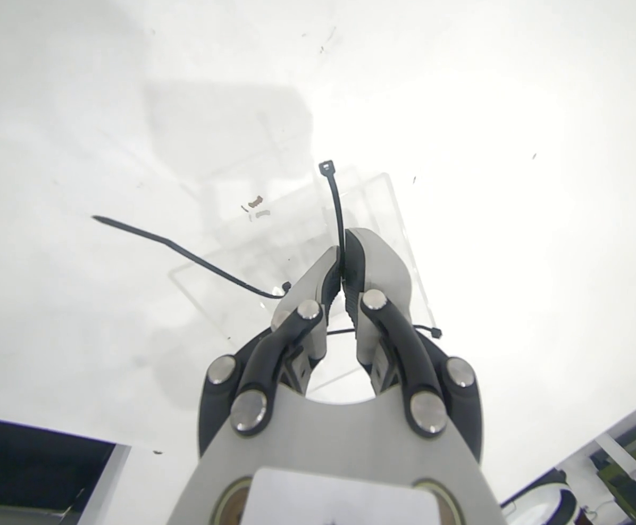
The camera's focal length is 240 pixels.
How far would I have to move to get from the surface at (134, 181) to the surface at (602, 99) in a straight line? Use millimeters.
255 mm
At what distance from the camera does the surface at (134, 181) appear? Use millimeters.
118 mm
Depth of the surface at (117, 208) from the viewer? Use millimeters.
123 mm
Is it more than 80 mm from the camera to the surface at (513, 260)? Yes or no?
yes
